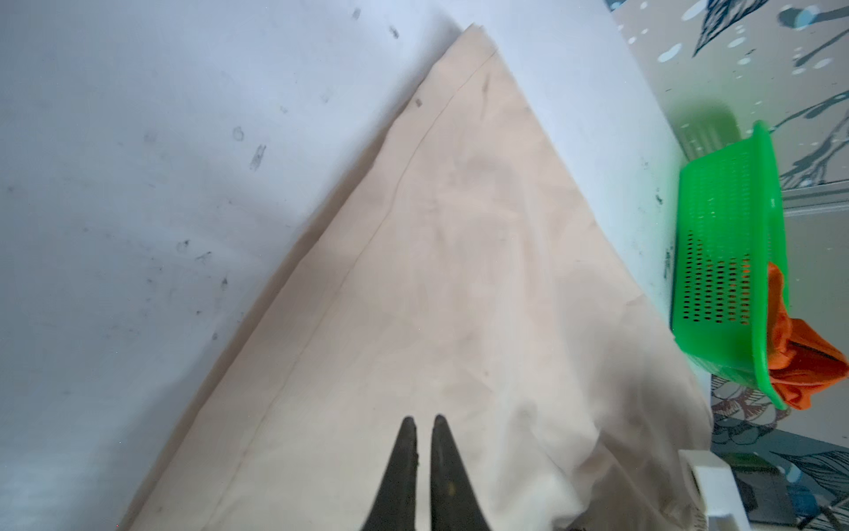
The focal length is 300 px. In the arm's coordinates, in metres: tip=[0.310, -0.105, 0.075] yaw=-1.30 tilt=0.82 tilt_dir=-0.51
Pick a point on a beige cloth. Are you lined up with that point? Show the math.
Beige cloth: pixel (464, 303)
Going straight down, the gripper lands at: (345, 383)
Error right in the image ≈ 0.064 m
Error up in the image ≈ 0.034 m
Image right, in the arm's axes = (cos(yaw), sin(yaw)) = (cos(-1.30), sin(-1.30)) = (0.267, -0.964)
Image up, in the arm's axes = (-sin(yaw), cos(yaw)) = (0.964, 0.267)
Move = error right · image right + error up · image up = 0.064 · (0.267, -0.964) + 0.034 · (0.964, 0.267) = (0.050, -0.053) m
Target = tip + move = (0.310, -0.105) + (0.050, -0.053) = (0.360, -0.158) m
Distance to move = √(0.050² + (-0.053)²) = 0.073 m
Lined up (within 0.02 m)? 0.073 ≥ 0.02, so no
